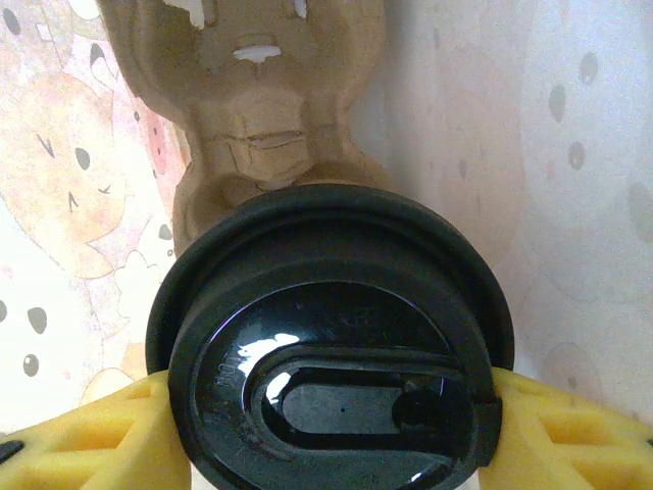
| distance camera to the coffee cup located at column 327, row 306 | 7.5 cm. |
| pixel column 23, row 445 z distance from camera | 6.3 cm. |
| pixel column 169, row 408 compared to pixel column 115, row 253, nearer | Pixel column 169, row 408. |
| point-to-point distance pixel column 367, row 278–the coffee cup located at column 327, row 306 | 1.0 cm. |
| measured distance pixel column 23, row 445 to pixel column 201, row 333 | 3.2 cm. |
| true distance pixel column 115, row 253 to pixel column 138, row 198 | 2.5 cm. |
| sensor-to-pixel column 367, row 278 distance | 7.3 cm. |
